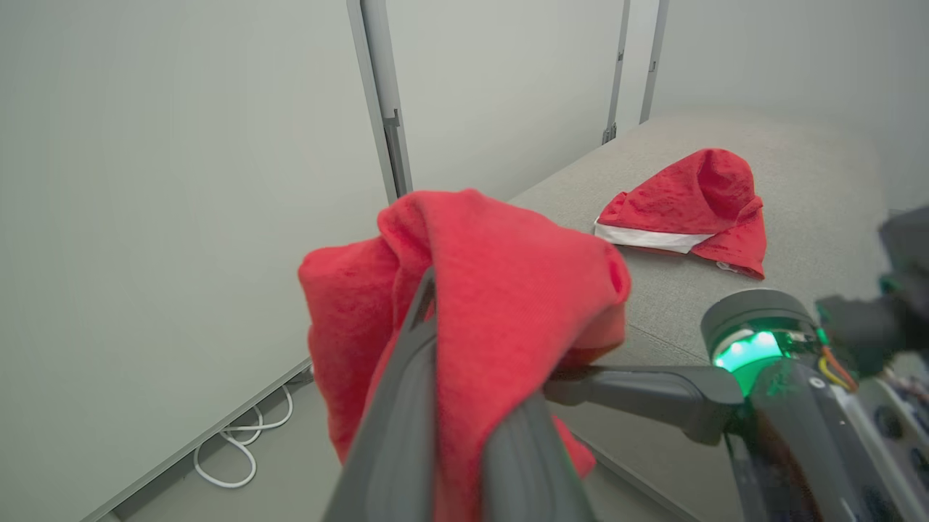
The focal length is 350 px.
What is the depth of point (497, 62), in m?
0.85
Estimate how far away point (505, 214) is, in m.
0.10
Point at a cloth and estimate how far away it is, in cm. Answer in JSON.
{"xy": [692, 211], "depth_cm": 40.2}
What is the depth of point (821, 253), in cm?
42.3
